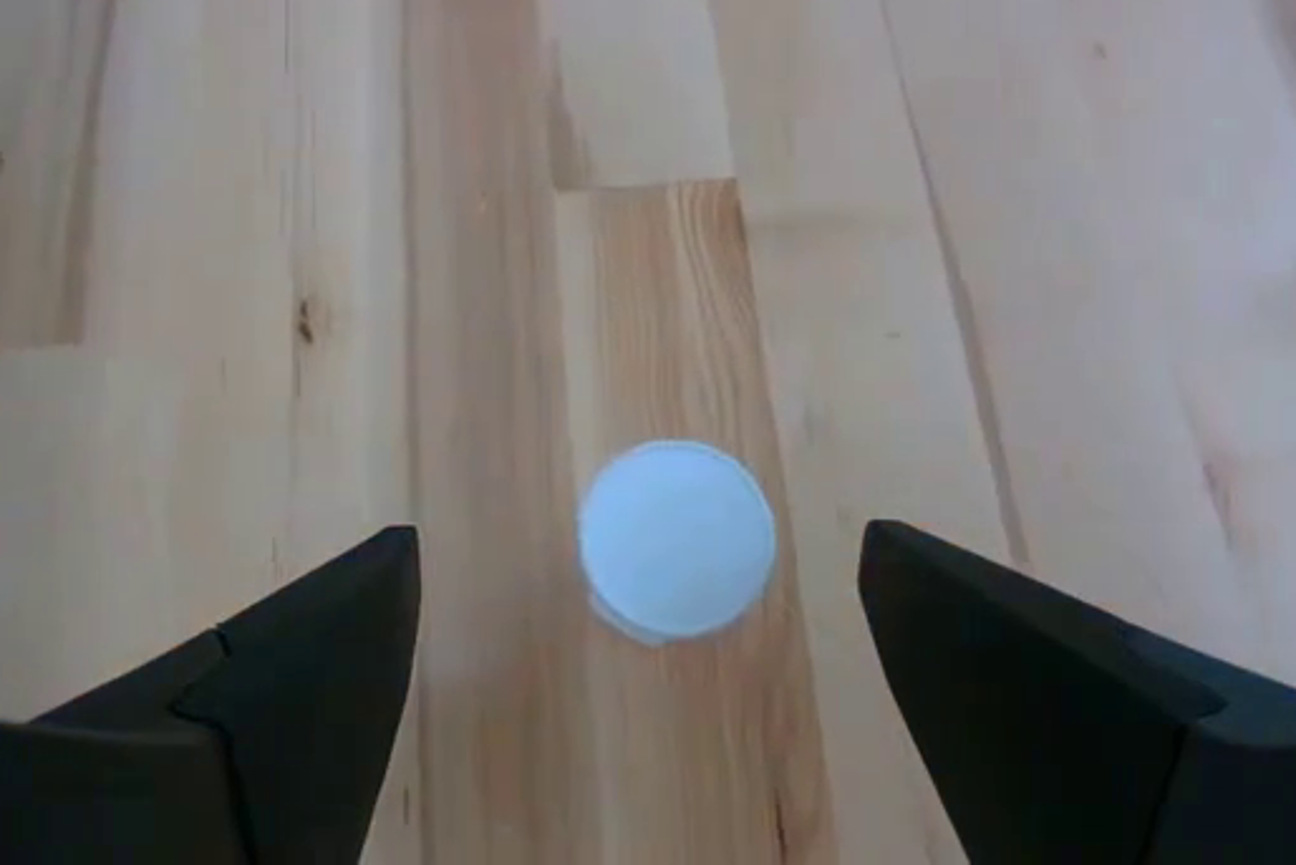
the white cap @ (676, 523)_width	1.0 inches.
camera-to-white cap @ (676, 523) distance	4.2 inches.
